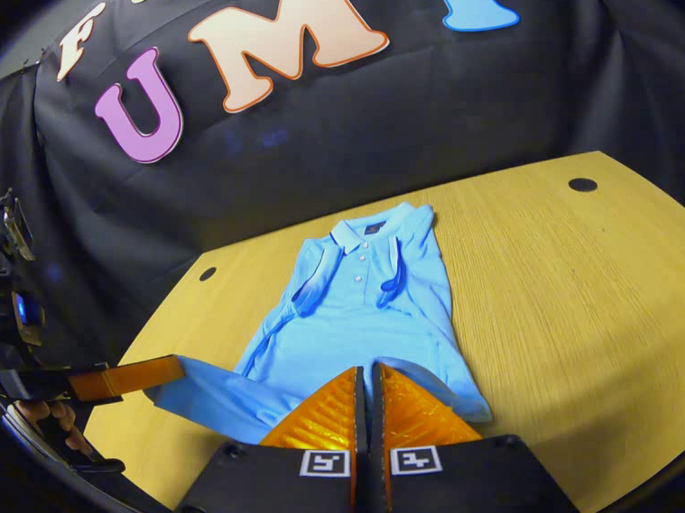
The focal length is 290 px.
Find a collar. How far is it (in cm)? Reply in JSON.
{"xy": [343, 233], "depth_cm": 51.9}
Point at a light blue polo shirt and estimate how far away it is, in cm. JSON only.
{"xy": [359, 314], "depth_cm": 33.9}
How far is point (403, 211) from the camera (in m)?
0.49
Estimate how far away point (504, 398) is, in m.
0.19
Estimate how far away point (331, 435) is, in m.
0.08
